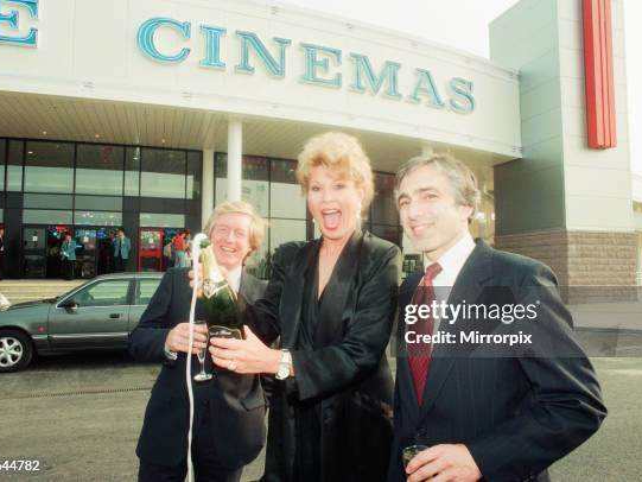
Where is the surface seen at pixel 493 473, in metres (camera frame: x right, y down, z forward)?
(0.46, 0.63, 1.27)

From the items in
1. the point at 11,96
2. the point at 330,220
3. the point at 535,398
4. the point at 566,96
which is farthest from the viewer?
the point at 566,96

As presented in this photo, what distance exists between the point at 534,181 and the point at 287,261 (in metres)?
19.4

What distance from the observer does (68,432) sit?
4.69m

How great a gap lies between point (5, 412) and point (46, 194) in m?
14.6

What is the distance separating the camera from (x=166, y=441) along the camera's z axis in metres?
2.16

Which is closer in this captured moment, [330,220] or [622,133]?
[330,220]

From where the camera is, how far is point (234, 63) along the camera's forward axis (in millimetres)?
14148

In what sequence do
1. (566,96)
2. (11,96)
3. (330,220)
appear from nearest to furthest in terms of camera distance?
(330,220) → (11,96) → (566,96)

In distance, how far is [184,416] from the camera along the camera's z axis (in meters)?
2.18

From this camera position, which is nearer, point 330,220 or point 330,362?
point 330,362

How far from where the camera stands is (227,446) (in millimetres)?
2080

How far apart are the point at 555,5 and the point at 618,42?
3527mm

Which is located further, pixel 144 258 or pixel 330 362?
pixel 144 258

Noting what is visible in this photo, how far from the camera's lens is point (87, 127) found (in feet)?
52.8

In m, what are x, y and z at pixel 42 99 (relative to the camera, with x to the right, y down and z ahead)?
(-7.72, -3.93, 13.10)

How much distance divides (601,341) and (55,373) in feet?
34.7

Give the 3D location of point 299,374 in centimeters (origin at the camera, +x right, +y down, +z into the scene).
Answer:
(-7, 42, 148)

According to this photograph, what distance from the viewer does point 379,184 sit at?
22.8 metres

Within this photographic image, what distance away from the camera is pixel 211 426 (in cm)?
212

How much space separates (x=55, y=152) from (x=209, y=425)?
1894 centimetres

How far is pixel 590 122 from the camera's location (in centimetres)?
1810

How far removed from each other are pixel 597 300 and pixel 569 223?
10.7 ft
